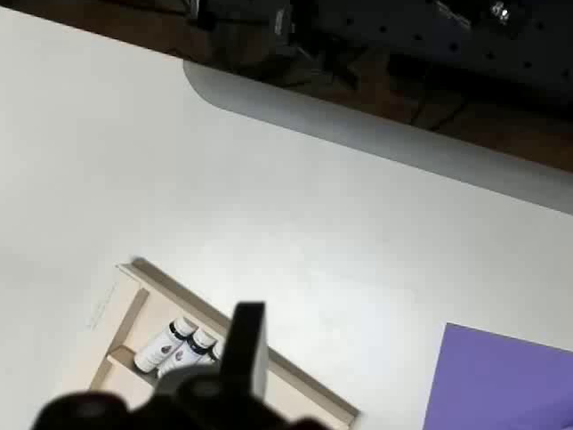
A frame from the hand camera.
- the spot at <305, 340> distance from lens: 0.64 meters.
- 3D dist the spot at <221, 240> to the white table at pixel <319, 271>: 0.10 meters.
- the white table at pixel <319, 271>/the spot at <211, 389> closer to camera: The spot at <211, 389>.
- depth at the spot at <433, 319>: 0.60 meters.
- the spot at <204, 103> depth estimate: 0.64 meters.
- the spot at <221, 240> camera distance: 0.65 meters.
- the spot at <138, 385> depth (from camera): 0.68 meters.
